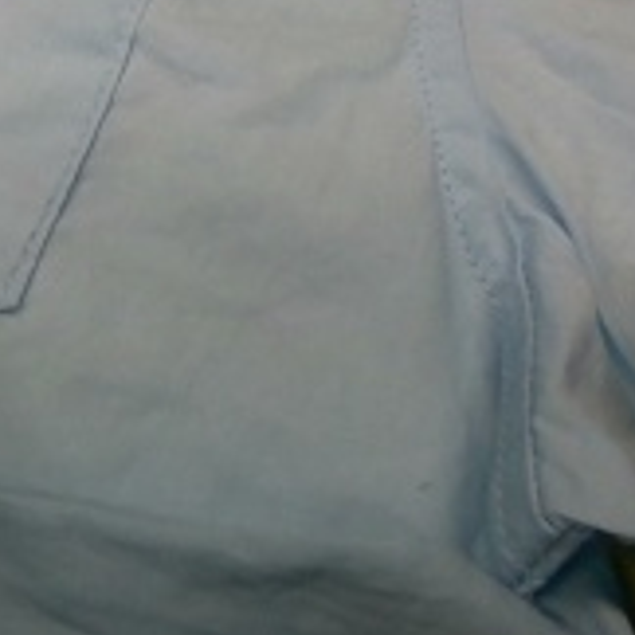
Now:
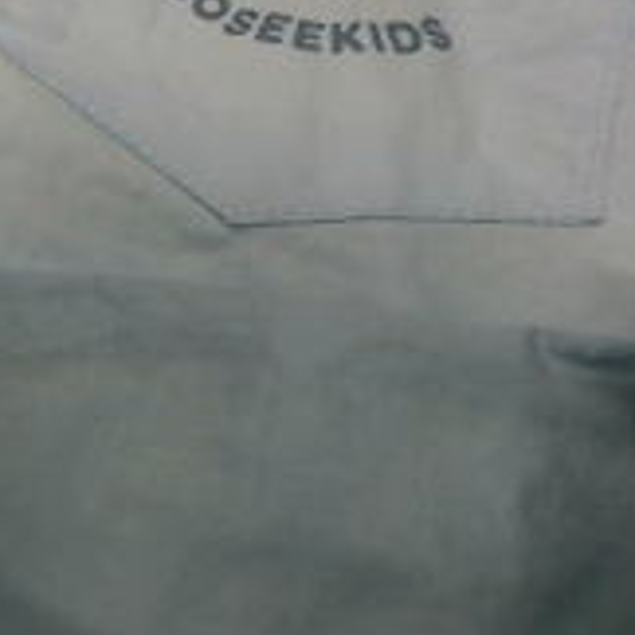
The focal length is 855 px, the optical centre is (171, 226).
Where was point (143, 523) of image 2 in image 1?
out of view
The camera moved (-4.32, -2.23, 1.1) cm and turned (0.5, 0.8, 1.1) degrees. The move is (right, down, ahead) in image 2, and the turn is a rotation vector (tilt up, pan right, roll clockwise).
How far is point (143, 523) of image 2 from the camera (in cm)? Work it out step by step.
Same point in image 1: out of view, so can't triangulate
Depth by eye ~ 9.0 cm
